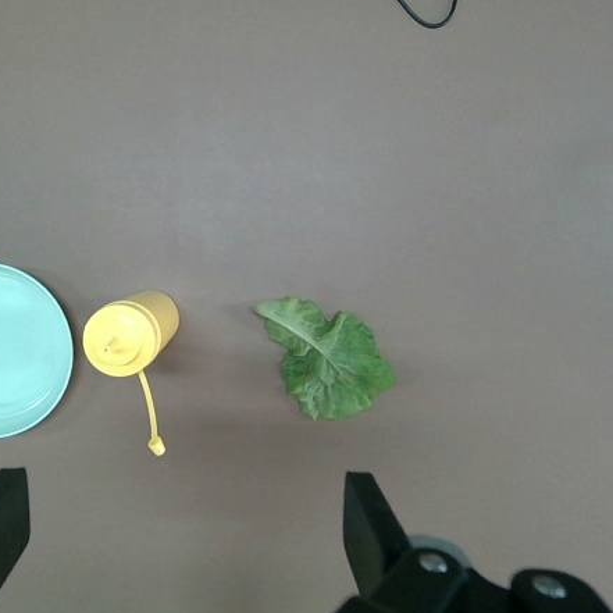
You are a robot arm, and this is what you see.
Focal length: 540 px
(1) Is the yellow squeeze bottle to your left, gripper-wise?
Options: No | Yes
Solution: Yes
